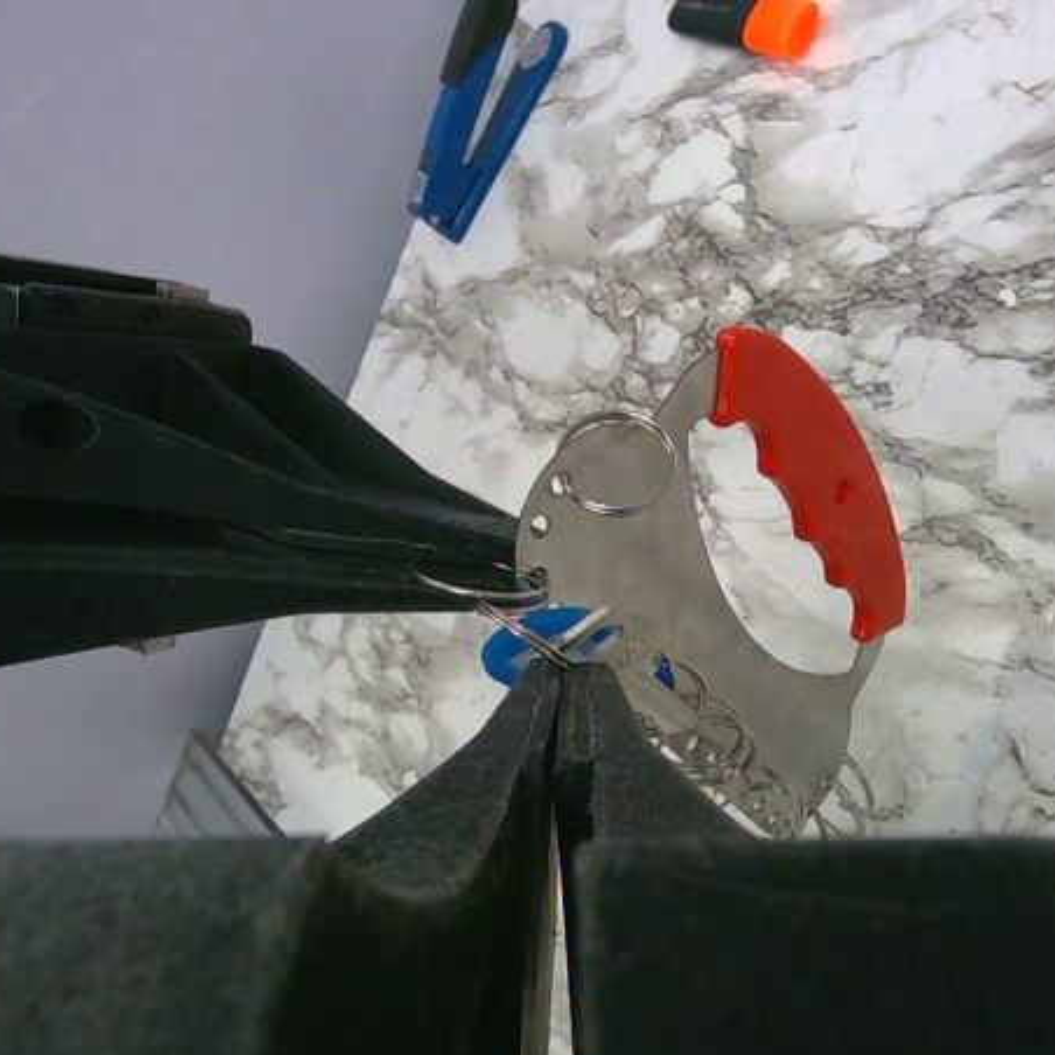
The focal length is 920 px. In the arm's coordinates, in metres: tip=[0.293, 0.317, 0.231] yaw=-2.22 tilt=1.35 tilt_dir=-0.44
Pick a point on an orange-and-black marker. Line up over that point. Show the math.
Orange-and-black marker: at (783, 36)
Spot straight below the gripper: (1030, 801)
Gap right in the image ≈ -0.038 m
Gap up in the image ≈ 0.358 m
Image right, in the arm's axes = (cos(yaw), sin(yaw)) = (cos(-2.22), sin(-2.22)) = (-0.605, -0.797)
Image up, in the arm's axes = (-sin(yaw), cos(yaw)) = (0.797, -0.605)
Move = gap right * image right + gap up * image up = -0.038 * (-0.605, -0.797) + 0.358 * (0.797, -0.605) = (0.308, -0.186) m
Target = tip + move = (0.293, 0.317) + (0.308, -0.186) = (0.601, 0.131) m
Length of the move = sqrt(0.308^2 + (-0.186)^2) = 0.360 m
Lined up to begin with (within 0.02 m)? 0.360 >= 0.02, so no
